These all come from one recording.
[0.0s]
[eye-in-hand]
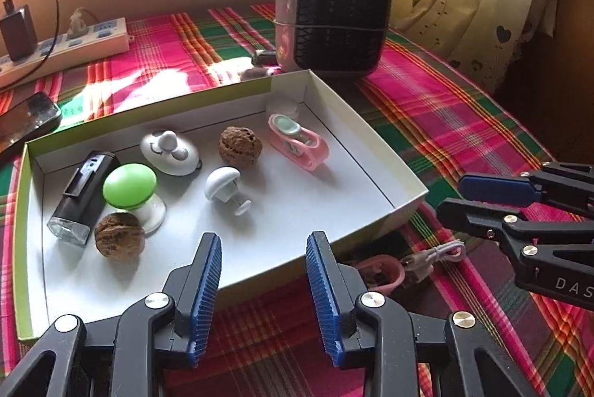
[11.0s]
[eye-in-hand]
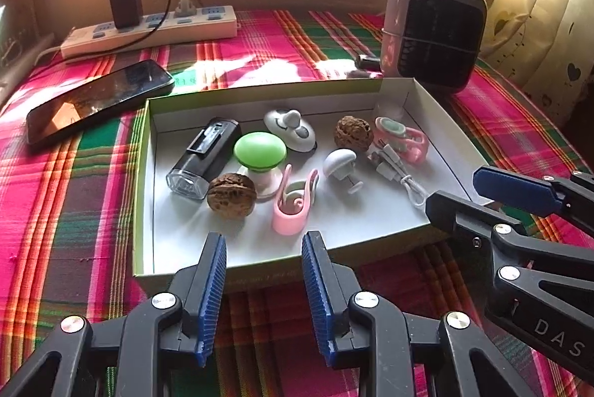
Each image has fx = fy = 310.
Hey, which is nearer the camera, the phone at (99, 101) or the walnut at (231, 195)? The walnut.
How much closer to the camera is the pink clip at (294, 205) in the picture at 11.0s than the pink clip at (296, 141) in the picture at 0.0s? 29mm.
